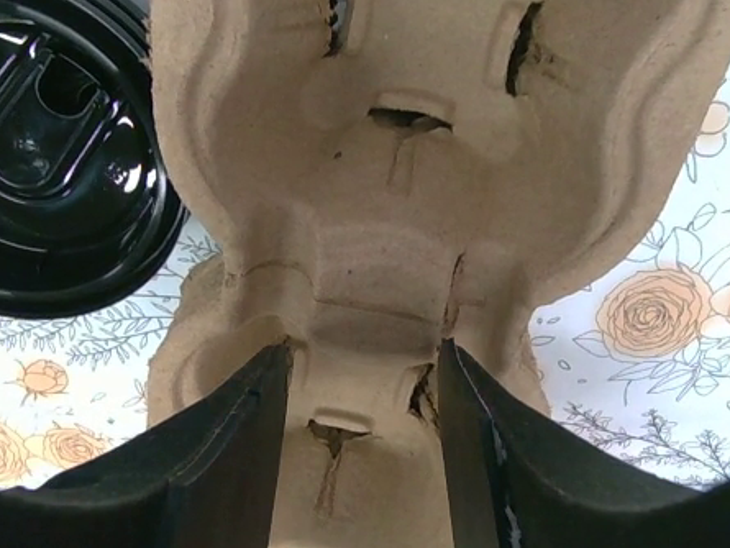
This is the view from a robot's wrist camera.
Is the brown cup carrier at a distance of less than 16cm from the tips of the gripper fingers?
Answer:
yes
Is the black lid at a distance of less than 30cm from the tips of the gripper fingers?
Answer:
yes
